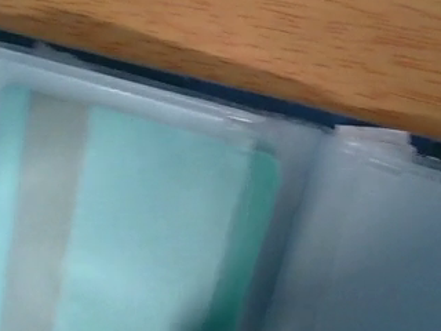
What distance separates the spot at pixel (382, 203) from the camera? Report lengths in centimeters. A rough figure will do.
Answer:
9cm from the camera.
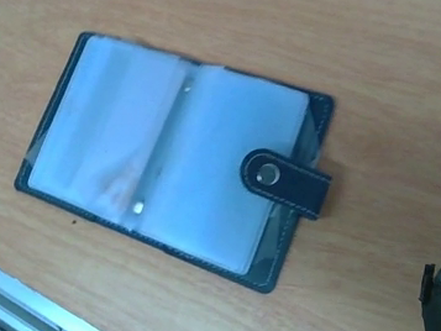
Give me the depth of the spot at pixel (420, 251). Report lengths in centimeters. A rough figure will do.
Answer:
Around 23cm.
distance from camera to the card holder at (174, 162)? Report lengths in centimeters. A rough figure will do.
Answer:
Maybe 25cm.
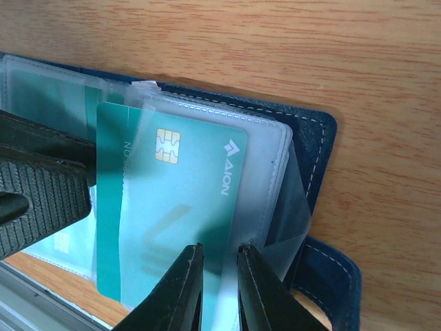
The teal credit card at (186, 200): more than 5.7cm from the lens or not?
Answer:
Yes
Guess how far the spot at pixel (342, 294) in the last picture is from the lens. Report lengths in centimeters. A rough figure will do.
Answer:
Looks like 8cm.
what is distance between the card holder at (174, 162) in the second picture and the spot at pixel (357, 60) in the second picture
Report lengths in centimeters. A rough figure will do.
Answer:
11cm or so.
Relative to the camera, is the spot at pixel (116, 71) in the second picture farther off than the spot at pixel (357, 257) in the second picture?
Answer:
Yes
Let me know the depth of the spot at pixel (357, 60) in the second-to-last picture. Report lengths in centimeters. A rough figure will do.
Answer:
The spot at pixel (357, 60) in the second-to-last picture sits about 25cm away.
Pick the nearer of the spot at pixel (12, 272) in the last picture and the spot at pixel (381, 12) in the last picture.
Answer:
It's the spot at pixel (381, 12) in the last picture.
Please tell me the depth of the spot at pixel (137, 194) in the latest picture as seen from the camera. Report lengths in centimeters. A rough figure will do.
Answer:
It's roughly 10cm from the lens.
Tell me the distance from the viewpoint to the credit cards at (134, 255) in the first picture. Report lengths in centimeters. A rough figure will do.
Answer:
I'd estimate 10cm.
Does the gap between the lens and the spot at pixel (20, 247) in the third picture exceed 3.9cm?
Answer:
Yes
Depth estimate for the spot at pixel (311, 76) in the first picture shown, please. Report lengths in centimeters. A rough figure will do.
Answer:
The depth is 10cm.
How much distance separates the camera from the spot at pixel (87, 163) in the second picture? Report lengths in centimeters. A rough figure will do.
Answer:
The spot at pixel (87, 163) in the second picture sits about 26cm away.
